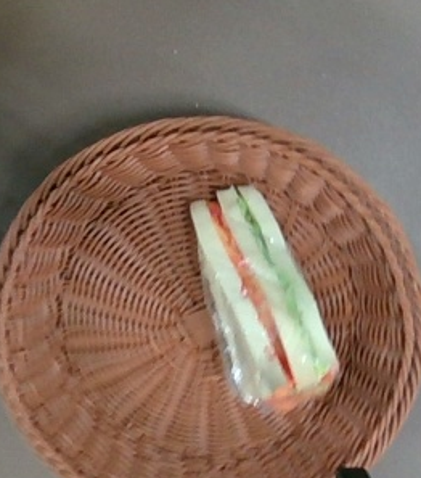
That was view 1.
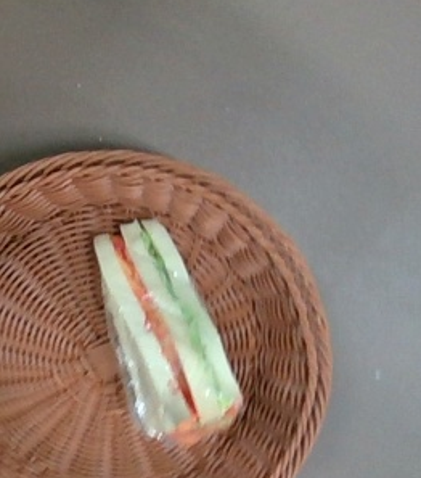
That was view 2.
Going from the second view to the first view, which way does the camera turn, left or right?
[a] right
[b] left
[b] left
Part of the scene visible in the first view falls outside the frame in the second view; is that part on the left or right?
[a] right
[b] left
[b] left
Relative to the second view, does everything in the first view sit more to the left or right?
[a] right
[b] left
[a] right
